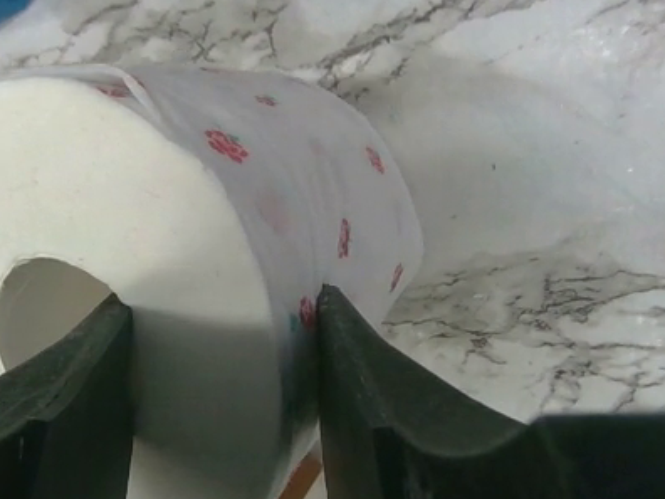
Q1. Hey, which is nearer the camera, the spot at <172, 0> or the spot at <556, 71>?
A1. The spot at <556, 71>

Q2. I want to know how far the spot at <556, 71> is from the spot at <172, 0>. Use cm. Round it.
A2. 16 cm

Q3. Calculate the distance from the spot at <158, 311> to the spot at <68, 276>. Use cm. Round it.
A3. 3 cm

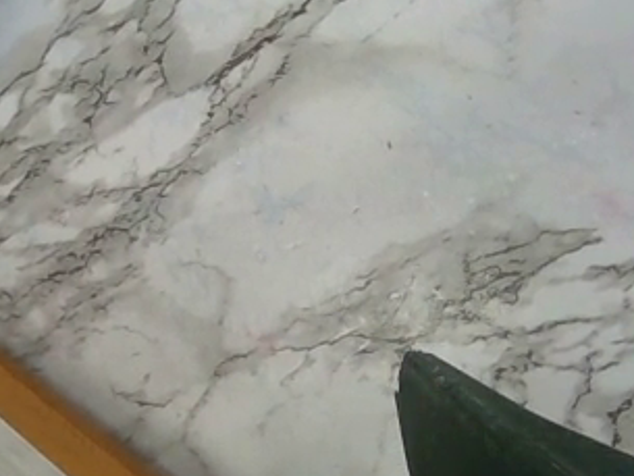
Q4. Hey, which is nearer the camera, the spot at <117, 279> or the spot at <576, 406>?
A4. The spot at <576, 406>

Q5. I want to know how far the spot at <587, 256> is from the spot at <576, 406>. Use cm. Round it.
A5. 4 cm

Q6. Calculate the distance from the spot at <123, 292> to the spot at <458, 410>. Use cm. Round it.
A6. 22 cm

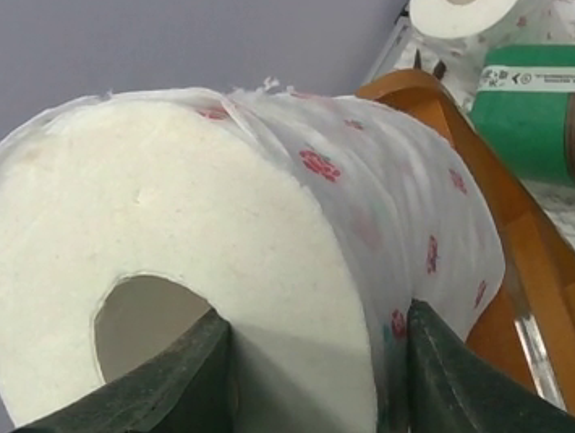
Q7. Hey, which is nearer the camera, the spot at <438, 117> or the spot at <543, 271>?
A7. The spot at <438, 117>

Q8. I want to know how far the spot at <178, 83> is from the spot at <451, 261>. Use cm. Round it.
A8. 50 cm

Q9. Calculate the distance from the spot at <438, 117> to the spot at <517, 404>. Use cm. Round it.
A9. 20 cm

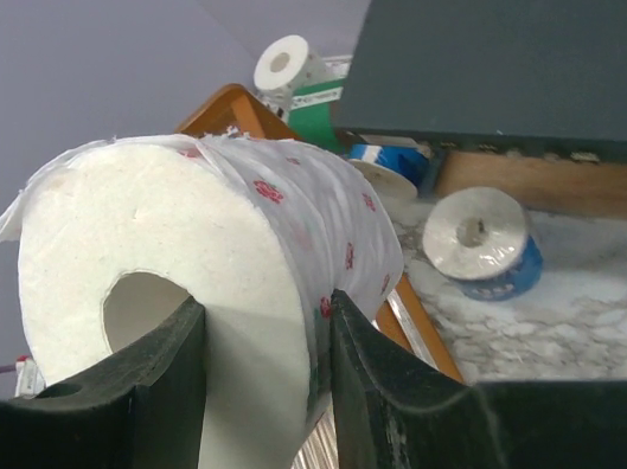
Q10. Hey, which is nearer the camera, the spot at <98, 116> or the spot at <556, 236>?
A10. The spot at <556, 236>

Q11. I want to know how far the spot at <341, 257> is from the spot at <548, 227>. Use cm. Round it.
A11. 50 cm

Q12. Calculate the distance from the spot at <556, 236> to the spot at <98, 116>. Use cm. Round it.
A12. 70 cm

